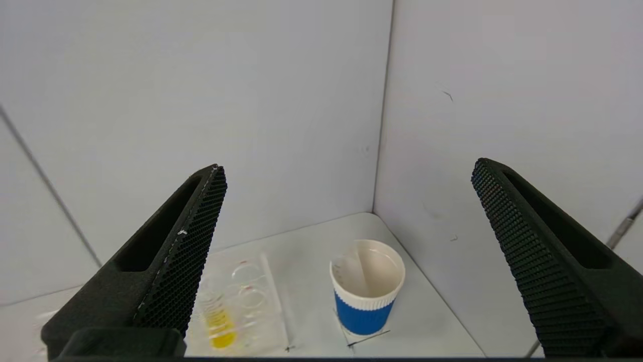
[request] Which is the far one, the spot at pixel <344, 214> or the yellow tube located at <220, 319>?
[reply] spot at pixel <344, 214>
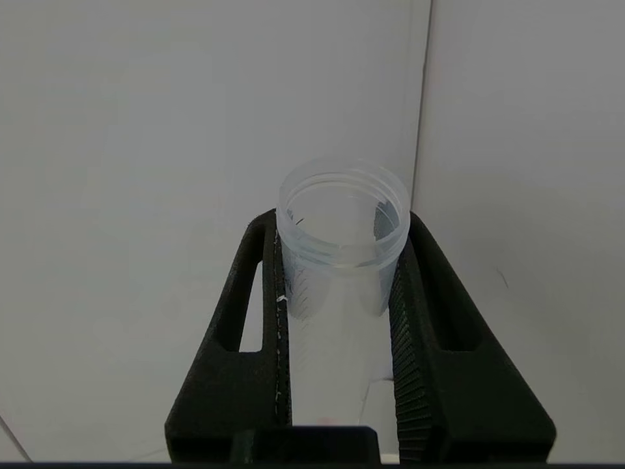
[request] Which is the far one, the spot at pixel <567, 408> or the spot at pixel <162, 413>?
[reply] spot at pixel <162, 413>
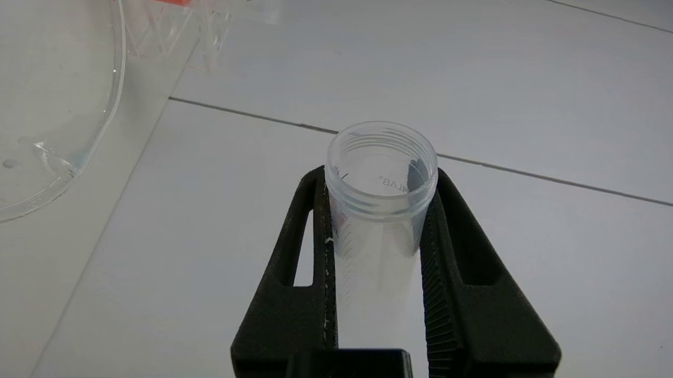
[request] Which is the far one, the spot at pixel <479, 318> or the spot at pixel <642, 249>?
[reply] spot at pixel <642, 249>
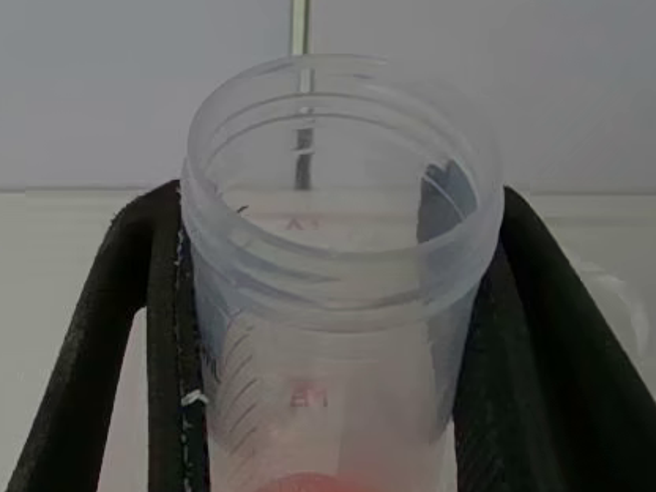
[request] Which is the far one, the spot at pixel <232, 347> or the spot at pixel <156, 52>?
[reply] spot at pixel <156, 52>
